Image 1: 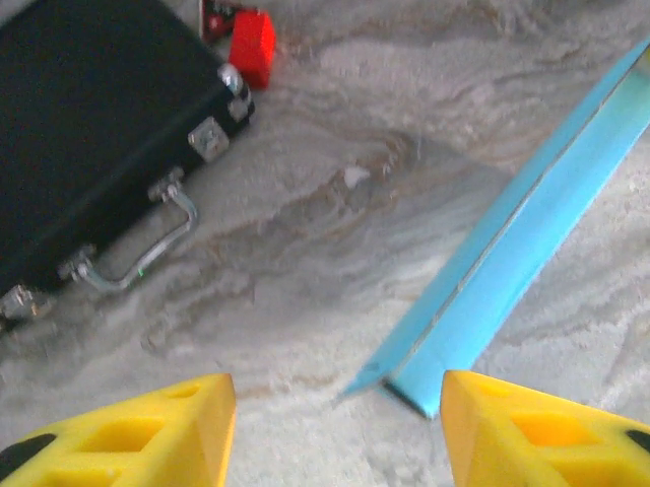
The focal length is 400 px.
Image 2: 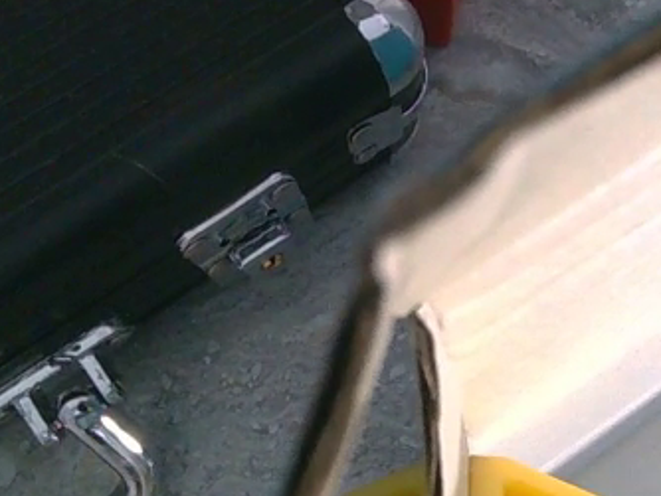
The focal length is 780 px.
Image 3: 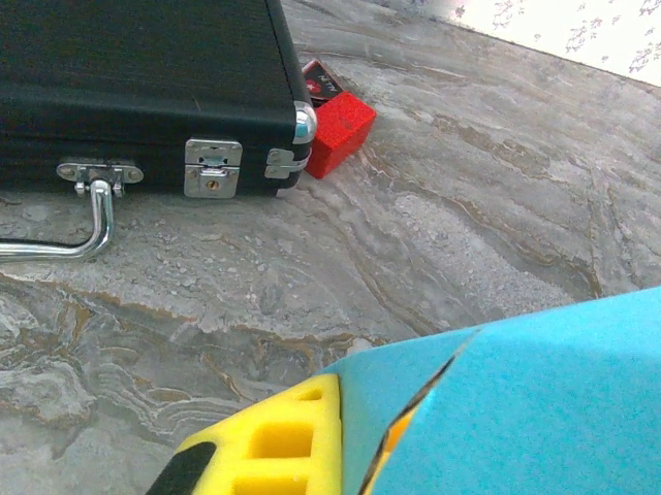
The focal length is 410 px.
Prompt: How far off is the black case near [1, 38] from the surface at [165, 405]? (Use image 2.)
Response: Around 9.4 centimetres, point to point.

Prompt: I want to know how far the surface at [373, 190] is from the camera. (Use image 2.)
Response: Looks like 20.9 centimetres.

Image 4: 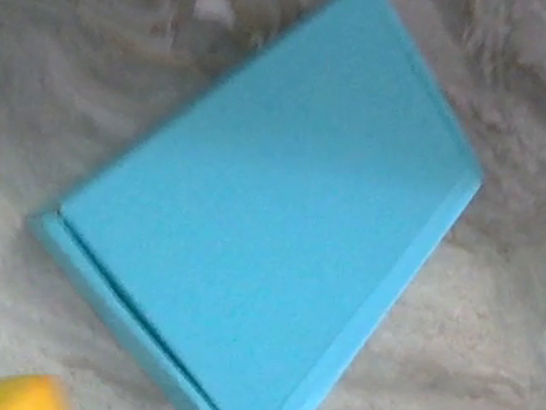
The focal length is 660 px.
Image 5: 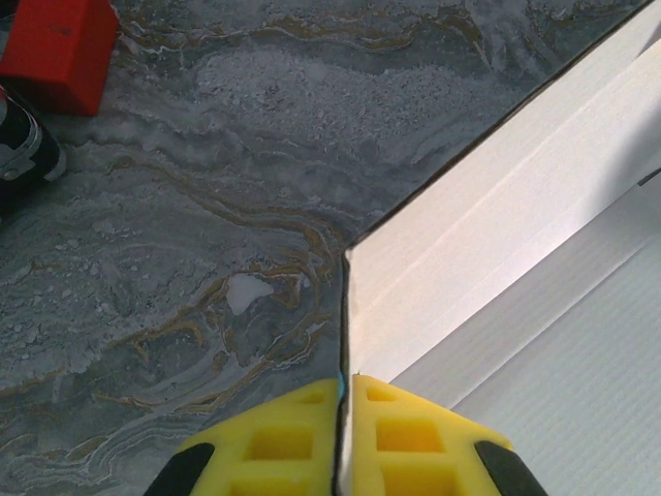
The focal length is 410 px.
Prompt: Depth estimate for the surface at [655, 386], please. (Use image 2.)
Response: 18.8 centimetres, roughly.

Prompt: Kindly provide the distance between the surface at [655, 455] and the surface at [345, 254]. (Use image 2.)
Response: My estimate is 9.3 centimetres.

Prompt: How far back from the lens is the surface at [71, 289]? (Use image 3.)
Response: I'd estimate 18.4 centimetres.

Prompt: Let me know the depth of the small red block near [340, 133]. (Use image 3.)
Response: The depth is 25.9 centimetres.

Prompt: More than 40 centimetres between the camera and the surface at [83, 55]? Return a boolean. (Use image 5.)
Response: False

